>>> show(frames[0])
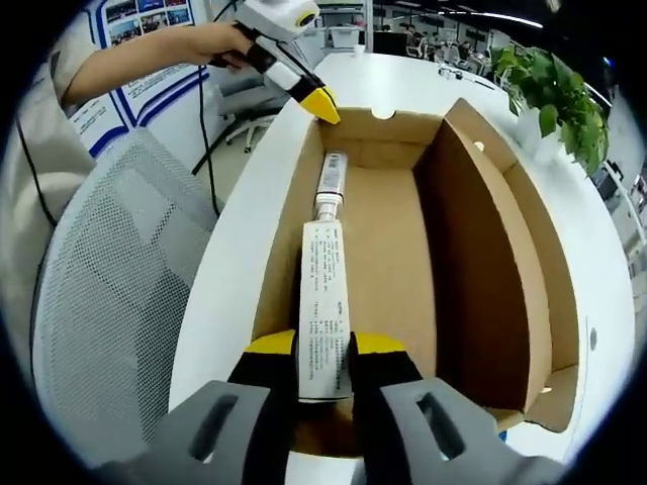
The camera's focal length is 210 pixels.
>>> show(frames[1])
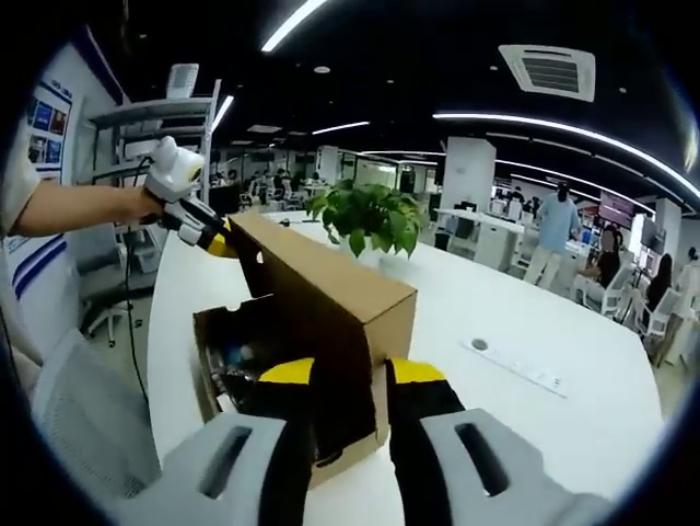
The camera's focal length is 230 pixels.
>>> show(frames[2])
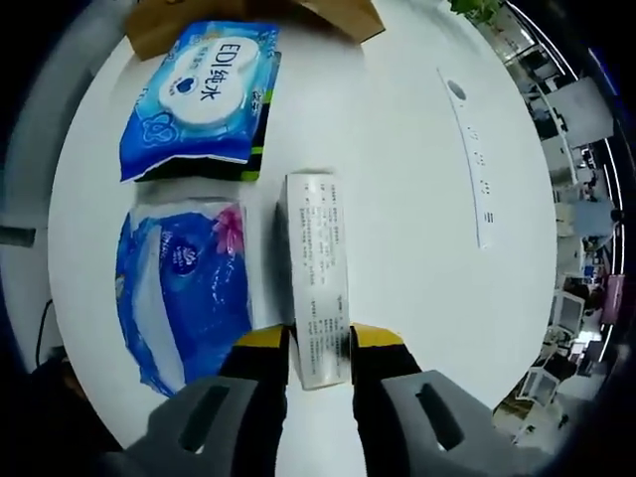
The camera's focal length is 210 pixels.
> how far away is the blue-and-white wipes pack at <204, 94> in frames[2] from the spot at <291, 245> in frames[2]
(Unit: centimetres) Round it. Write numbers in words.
thirteen centimetres
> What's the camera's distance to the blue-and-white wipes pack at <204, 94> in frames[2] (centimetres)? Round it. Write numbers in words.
eleven centimetres
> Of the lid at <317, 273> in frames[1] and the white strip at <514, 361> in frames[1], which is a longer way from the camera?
the white strip
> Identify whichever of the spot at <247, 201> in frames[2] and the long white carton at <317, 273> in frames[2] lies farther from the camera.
the spot at <247, 201> in frames[2]
